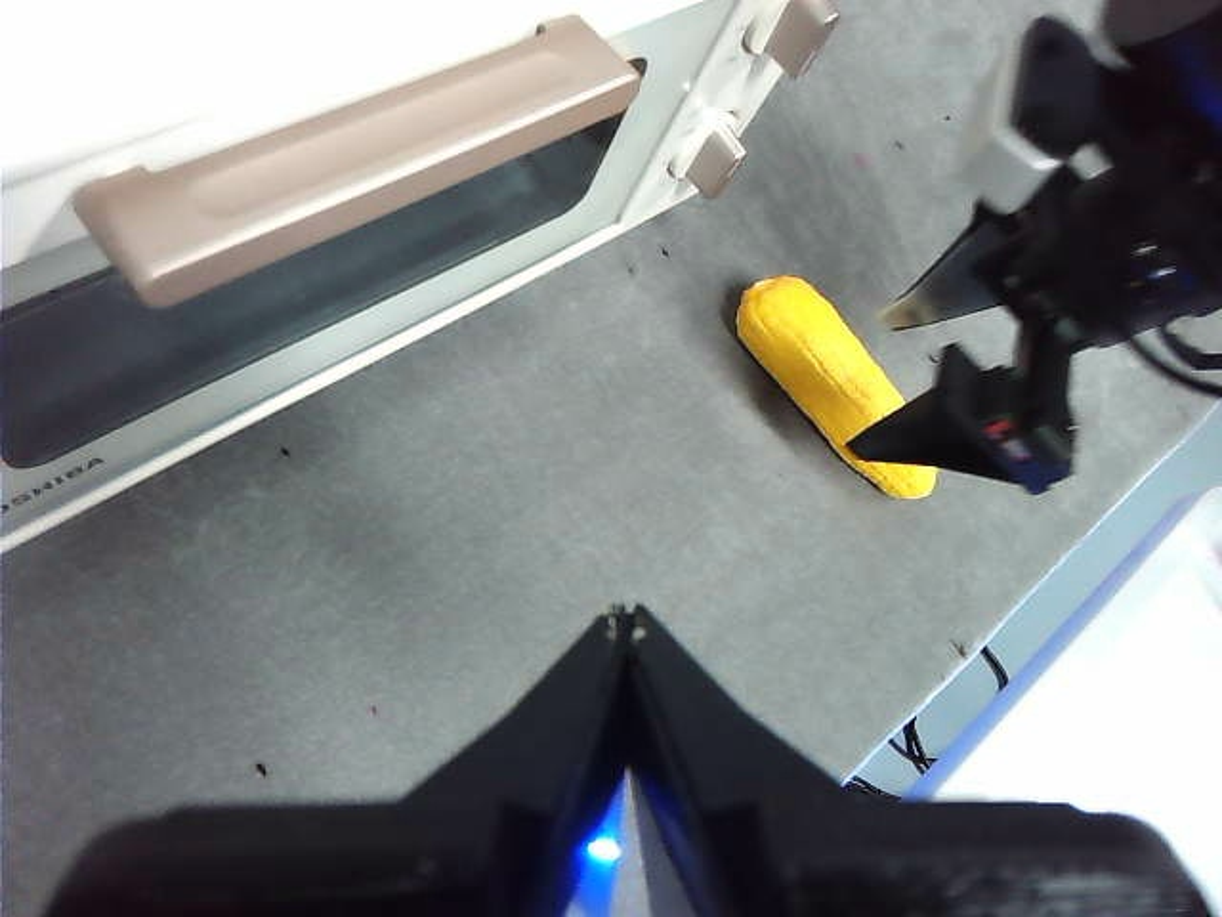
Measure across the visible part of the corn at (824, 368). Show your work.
Actual span ≈ 13.9 cm
Opposite edges: (751, 283), (931, 493)
Span in pixels = √((931 - 751)² + (493 - 283)²) = 277 px
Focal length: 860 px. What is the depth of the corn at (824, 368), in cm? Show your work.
Depth = focal length · actual span / span in pixels = 860 · 13.9 / 277 = 43.2 cm
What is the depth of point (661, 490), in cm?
40.8
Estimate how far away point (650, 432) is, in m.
0.418
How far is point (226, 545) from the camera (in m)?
0.340
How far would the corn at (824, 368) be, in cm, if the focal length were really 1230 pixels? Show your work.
Depth = focal length · actual span / span in pixels = 1230 · 13.9 / 277 = 61.7 cm
